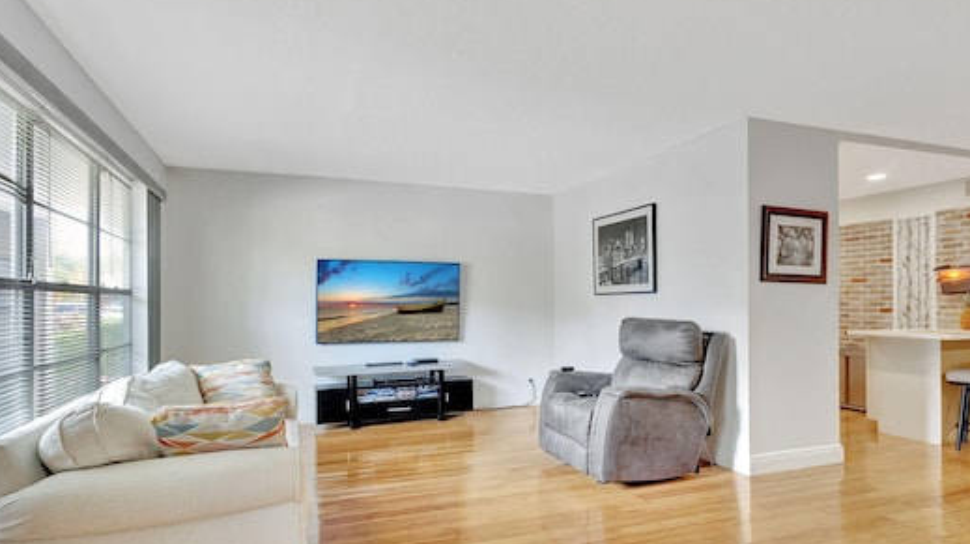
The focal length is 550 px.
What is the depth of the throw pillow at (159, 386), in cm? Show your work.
Endpoints: (125, 395), (198, 380)
Physical size: about 36.3 cm
Size in the image = sqrt((198 - 125)^2 + (395 - 380)^2) = 75 px
Depth = focal length * physical size / size in the image = 550 * 36.3 / 75 = 266.2 cm
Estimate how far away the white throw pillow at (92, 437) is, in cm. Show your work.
Endpoints: (37, 447), (155, 429)
Physical size: about 37.5 cm
Size in the image = sqrt((155 - 37)^2 + (447 - 429)^2) = 119 px
Depth = focal length * physical size / size in the image = 550 * 37.5 / 119 = 173.3 cm
